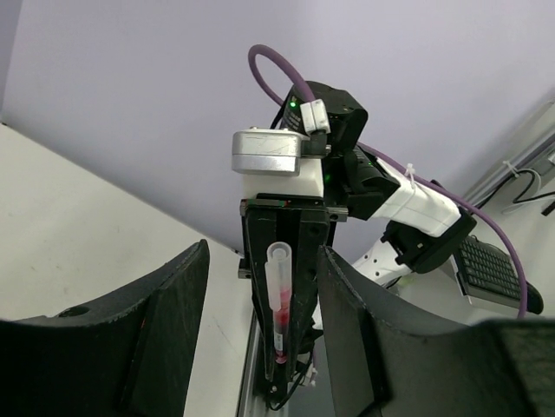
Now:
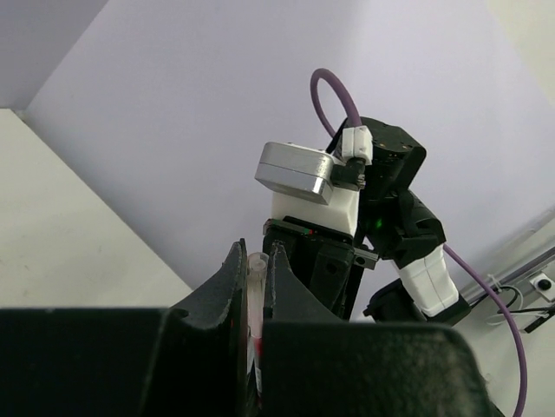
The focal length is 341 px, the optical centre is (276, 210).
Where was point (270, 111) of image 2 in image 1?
[239, 47]
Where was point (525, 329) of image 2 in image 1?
[542, 213]
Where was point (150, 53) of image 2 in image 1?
[96, 16]
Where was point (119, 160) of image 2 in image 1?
[108, 138]
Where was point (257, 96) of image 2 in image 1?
[221, 34]
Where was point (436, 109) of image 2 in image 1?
out of view
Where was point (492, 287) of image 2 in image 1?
[508, 174]
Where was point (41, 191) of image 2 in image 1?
[46, 192]
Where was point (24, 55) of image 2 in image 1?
out of view
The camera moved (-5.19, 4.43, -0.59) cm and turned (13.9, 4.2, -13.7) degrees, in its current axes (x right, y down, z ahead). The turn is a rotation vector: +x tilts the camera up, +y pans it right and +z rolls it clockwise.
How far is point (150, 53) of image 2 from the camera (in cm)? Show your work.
Same point in image 1: (96, 16)
Lens distortion: small
Without the rotation = (96, 16) rotated by (-13.9, -4.2, 13.7) degrees = (124, 73)
Shift in x = 124 − 150 = -26 px
Pixels from centre = 124 − 276 = -152 px
Depth = (focal length × move right − pixels from centre × move ahead) / shift = (341 × (-5.19) − (-152) × (-0.59)) / (-26) = (-1769.79 − 89.68) / (-26) = -1859.47 / (-26) = 71.5 cm
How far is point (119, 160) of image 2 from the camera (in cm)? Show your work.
Same point in image 1: (108, 138)
Lens distortion: small
Without the rotation = (108, 138) rotated by (-13.9, -4.2, 13.7) degrees = (95, 179)
Shift in x = 95 − 119 = -24 px
Pixels from centre = 95 − 276 = -181 px
Depth = (focal length × move right − pixels from centre × move ahead) / shift = (341 × (-5.19) − (-181) × (-0.59)) / (-24) = (-1769.79 − 106.79) / (-24) = -1876.58 / (-24) = 78.2 cm
